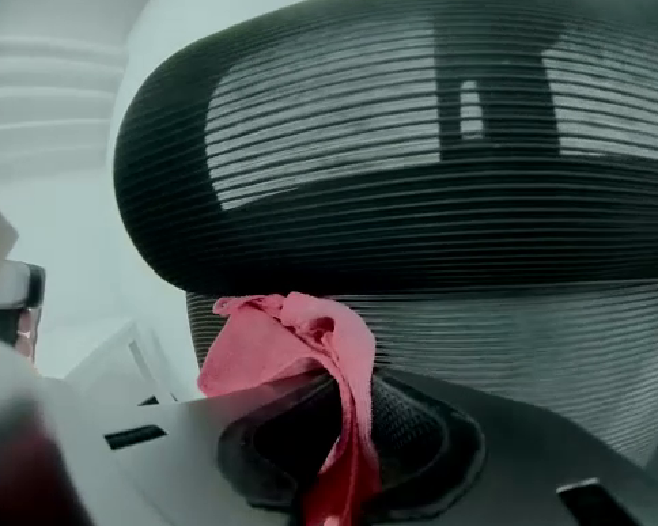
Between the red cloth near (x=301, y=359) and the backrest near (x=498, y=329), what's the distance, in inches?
It's about 4.2 in.
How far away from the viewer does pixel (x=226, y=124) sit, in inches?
2.7 in from the camera.
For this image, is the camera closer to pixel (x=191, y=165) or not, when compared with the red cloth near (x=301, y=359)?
Yes.
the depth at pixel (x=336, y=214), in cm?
Estimated at 8.2 cm.
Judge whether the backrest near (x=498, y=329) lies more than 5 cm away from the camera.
Yes.
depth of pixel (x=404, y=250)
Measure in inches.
The camera is 3.3 in from pixel (x=404, y=250).
